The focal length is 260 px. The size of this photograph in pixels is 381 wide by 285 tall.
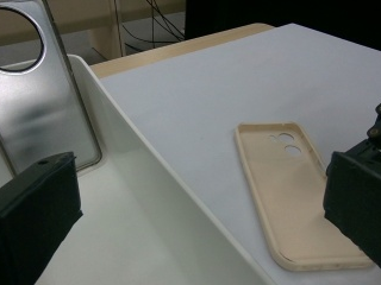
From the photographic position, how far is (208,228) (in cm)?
12.6

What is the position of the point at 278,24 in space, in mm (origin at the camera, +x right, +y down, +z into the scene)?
(411, -558, 1227)

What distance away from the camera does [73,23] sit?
1449 millimetres

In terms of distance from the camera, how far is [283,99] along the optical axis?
38.1cm

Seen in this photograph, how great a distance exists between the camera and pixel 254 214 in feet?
0.769

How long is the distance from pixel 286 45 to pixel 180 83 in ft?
0.866

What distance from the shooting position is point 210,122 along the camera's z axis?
0.333m

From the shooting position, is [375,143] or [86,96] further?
[86,96]

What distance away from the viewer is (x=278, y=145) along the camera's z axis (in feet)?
1.003

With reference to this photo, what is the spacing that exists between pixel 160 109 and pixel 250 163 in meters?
0.142

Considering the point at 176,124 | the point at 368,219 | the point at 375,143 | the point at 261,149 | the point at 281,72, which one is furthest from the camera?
the point at 281,72

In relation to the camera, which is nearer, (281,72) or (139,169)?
(139,169)

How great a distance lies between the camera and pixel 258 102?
1.220 feet

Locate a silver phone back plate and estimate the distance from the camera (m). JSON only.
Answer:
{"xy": [26, 101], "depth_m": 0.223}

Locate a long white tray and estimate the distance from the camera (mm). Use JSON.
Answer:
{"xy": [125, 147], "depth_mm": 196}

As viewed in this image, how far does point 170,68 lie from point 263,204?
0.942ft

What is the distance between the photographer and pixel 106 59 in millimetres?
1900

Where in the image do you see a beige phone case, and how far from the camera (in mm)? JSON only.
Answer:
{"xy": [292, 190], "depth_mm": 256}

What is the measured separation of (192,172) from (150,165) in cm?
10.9

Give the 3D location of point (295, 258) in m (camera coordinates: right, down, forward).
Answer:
(0.083, 0.091, 0.205)
